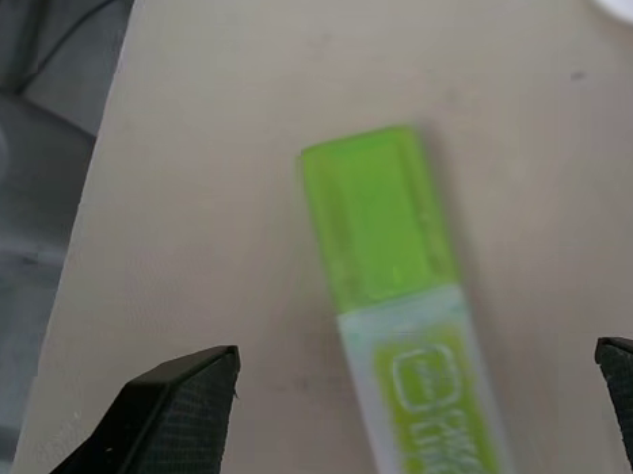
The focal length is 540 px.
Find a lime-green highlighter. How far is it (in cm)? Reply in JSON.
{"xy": [426, 396], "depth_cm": 10.3}
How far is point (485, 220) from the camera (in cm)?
11.9
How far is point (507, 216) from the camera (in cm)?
12.0
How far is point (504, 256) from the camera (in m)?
0.117
